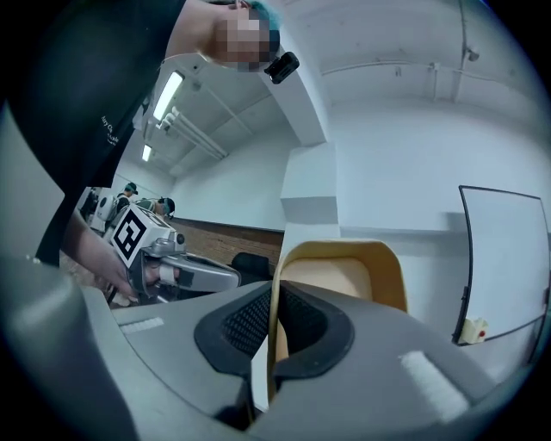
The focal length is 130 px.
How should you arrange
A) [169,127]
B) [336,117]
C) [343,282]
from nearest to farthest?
[343,282], [336,117], [169,127]

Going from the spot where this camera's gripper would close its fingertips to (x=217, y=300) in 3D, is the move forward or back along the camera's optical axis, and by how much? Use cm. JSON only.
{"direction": "back", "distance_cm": 3.7}

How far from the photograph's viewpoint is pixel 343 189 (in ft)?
2.931

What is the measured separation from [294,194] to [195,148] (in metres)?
2.977

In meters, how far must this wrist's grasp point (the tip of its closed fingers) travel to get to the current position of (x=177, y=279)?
0.110

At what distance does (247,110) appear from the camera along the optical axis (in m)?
1.591

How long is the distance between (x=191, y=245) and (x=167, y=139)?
252.3 centimetres

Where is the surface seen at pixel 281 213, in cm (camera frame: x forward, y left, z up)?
(115.2, -5.1, 3.3)

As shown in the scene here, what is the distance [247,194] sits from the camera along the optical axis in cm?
150.2

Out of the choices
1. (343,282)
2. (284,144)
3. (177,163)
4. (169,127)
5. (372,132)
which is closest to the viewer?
(343,282)

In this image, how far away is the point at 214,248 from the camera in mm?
1706

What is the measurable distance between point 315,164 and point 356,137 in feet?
1.822

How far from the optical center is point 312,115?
0.735 meters

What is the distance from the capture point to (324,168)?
33.19 inches

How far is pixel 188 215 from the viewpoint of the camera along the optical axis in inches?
90.08

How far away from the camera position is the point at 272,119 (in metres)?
1.681

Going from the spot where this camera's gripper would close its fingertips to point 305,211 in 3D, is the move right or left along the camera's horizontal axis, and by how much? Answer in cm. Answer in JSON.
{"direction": "right", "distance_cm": 21.0}

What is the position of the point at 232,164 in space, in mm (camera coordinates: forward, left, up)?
(2007, 730, 873)

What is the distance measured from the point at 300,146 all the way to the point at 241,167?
1057 mm

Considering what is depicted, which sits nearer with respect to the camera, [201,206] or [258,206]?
[258,206]

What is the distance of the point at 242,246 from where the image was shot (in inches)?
56.89

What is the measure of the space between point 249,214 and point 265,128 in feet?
4.877

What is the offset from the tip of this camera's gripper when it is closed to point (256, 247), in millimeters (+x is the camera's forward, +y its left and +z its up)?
(1224, 194, -268)

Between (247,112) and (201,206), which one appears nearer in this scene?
(247,112)

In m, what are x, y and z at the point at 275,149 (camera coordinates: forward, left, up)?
(1.533, 0.004, 0.849)

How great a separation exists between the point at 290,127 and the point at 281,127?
0.175m

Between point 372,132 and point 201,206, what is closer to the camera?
point 372,132
